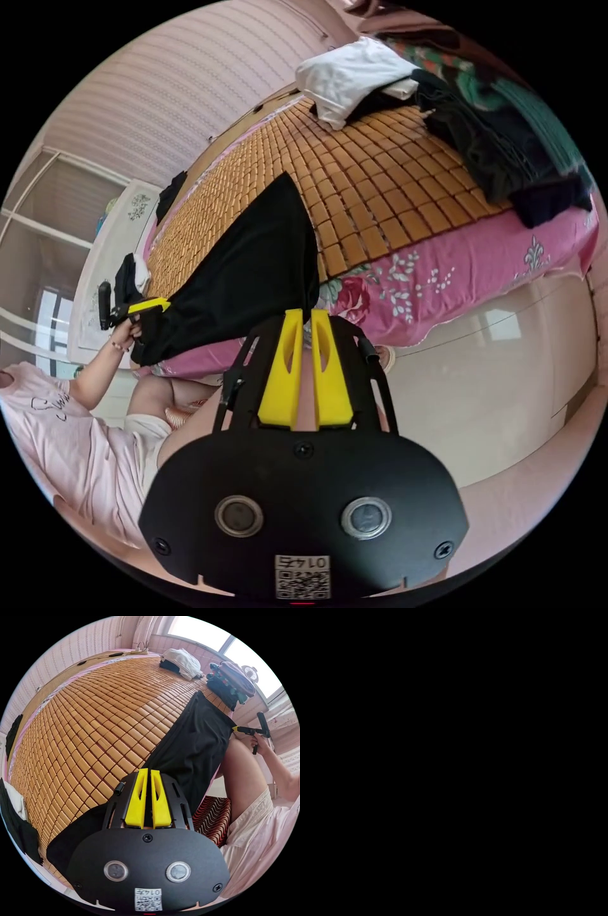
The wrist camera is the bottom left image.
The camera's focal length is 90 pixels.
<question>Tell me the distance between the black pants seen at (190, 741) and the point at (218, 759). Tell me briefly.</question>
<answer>Estimated: 130 mm.</answer>
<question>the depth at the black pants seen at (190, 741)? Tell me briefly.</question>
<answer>243 mm from the camera.</answer>
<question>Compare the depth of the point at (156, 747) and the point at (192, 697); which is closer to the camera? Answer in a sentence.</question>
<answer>The point at (156, 747) is closest.</answer>
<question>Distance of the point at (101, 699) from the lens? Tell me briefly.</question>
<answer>Close to 246 mm.</answer>
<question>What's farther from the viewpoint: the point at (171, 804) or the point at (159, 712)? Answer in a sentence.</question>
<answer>It's the point at (159, 712).</answer>
